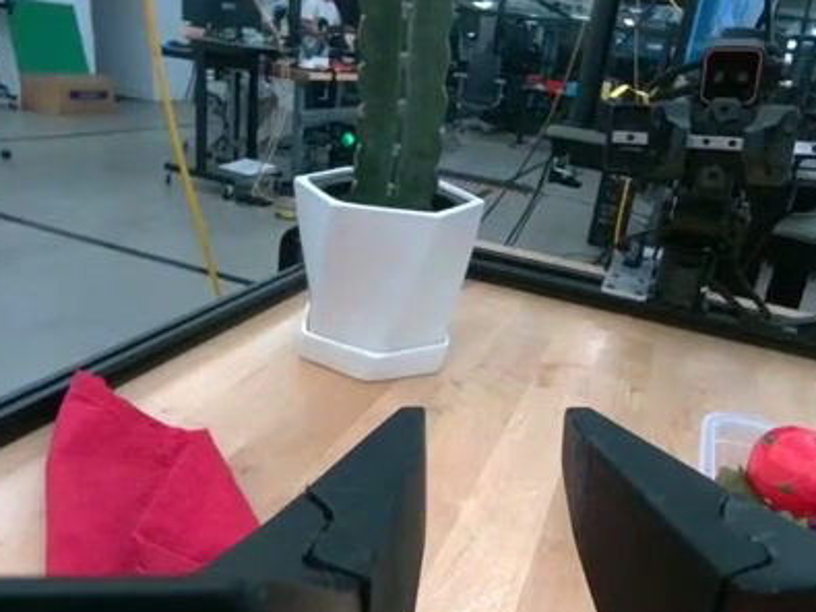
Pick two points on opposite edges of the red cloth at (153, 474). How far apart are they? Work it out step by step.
Physical size ≈ 9.2 cm
Edges: (46, 474), (232, 474)
Apparent size = 232 − 46 = 186 px
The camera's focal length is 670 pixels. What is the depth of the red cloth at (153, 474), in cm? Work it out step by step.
Distance = focal length × physical size / apparent size = 670 × 9.2 / 186 = 33.1 cm
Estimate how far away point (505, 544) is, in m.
0.355
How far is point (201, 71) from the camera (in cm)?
424.1
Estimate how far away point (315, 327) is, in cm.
52.6
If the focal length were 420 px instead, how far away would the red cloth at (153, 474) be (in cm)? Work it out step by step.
Distance = focal length × physical size / apparent size = 420 × 9.2 / 186 = 20.8 cm
